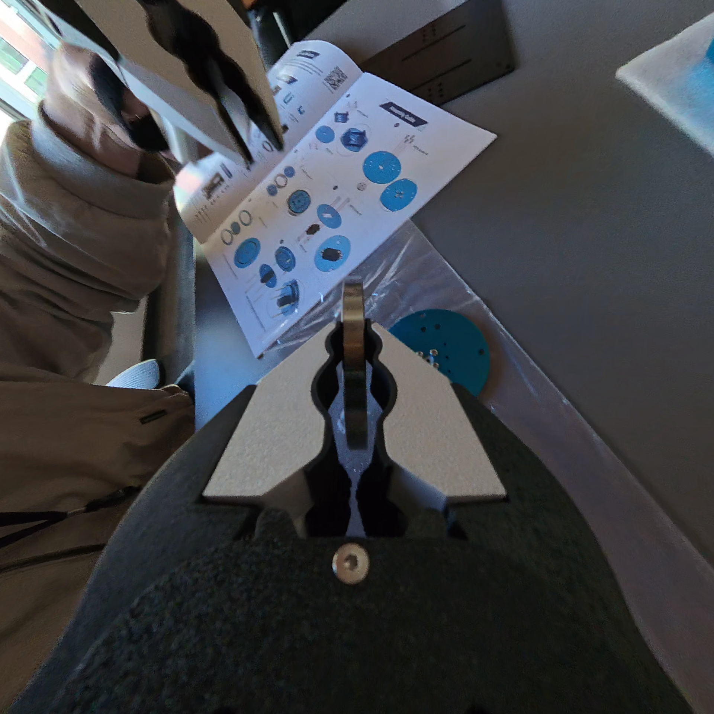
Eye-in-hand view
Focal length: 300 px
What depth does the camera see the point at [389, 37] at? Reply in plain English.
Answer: Estimated at 352 mm.
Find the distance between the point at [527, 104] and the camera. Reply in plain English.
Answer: Maybe 245 mm.
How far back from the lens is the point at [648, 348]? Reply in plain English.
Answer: The depth is 165 mm.
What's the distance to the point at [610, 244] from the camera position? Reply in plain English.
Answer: Close to 188 mm.
